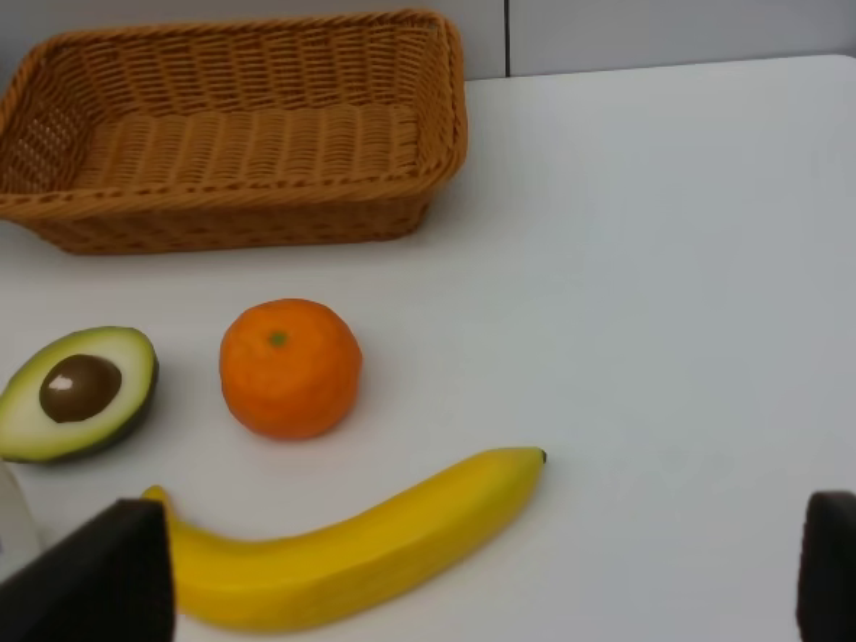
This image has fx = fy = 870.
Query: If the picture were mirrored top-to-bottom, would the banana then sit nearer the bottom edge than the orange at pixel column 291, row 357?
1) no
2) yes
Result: 1
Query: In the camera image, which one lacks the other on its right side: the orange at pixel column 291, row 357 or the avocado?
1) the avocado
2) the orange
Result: 2
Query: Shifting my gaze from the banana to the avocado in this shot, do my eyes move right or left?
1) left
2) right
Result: 1
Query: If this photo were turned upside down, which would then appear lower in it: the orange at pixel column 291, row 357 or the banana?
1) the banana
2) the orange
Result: 2
